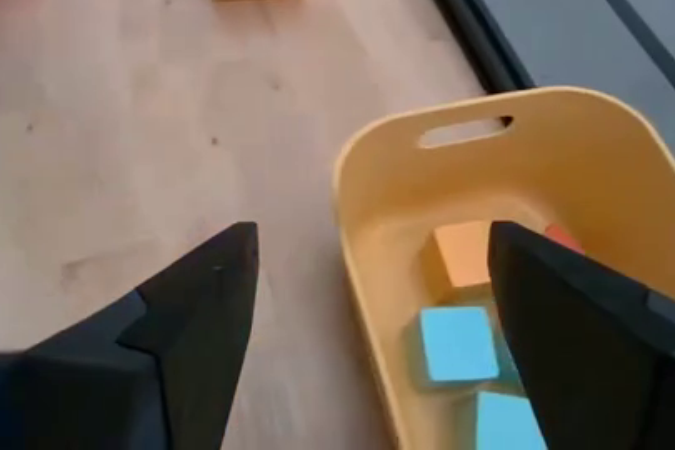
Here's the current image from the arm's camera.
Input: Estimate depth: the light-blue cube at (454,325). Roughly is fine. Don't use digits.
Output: nine inches
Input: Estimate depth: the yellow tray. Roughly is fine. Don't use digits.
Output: ten inches
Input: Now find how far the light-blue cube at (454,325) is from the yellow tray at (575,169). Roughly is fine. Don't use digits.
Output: four inches
